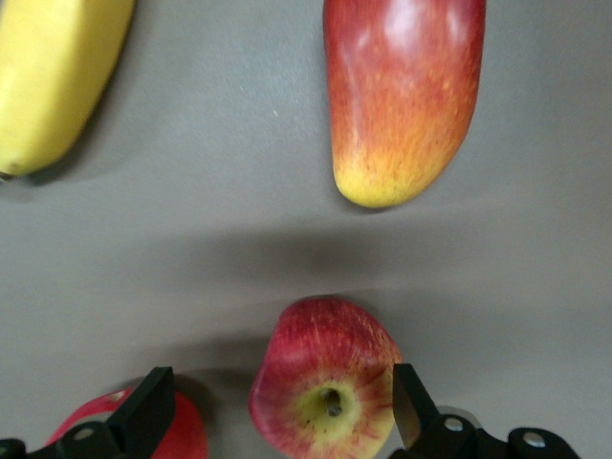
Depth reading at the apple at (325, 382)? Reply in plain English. Around 15.1 centimetres.
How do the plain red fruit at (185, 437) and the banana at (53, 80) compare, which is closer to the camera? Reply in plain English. The banana, it seems.
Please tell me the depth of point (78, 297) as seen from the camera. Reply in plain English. Its depth is about 20.4 centimetres.
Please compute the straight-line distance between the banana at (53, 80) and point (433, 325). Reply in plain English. Around 21.8 centimetres, point to point.
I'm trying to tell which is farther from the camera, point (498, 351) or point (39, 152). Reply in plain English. It's point (498, 351).
